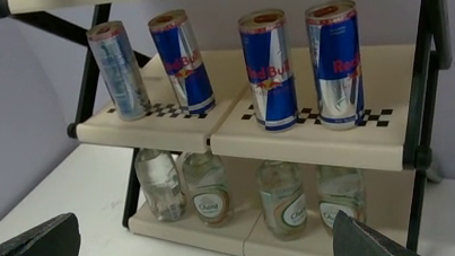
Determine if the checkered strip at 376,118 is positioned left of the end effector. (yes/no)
No
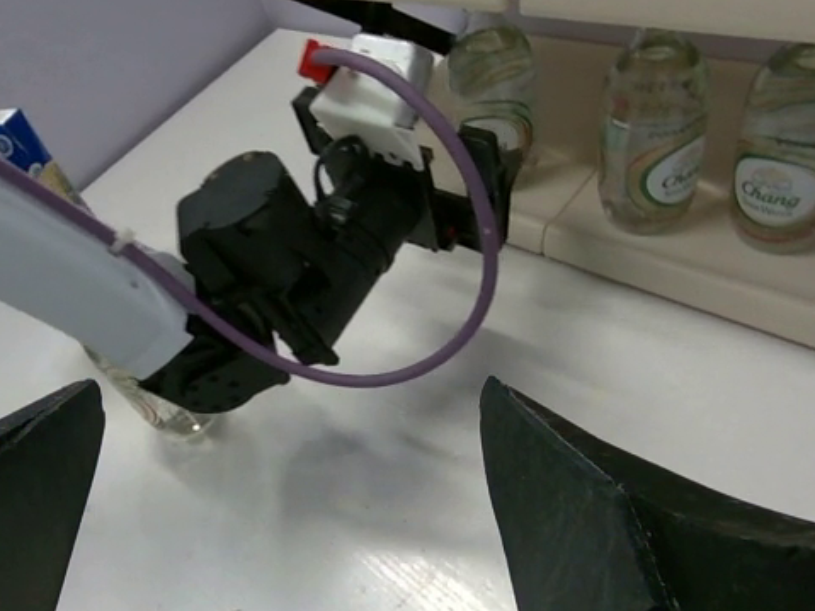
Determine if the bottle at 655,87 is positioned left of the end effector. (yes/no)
No
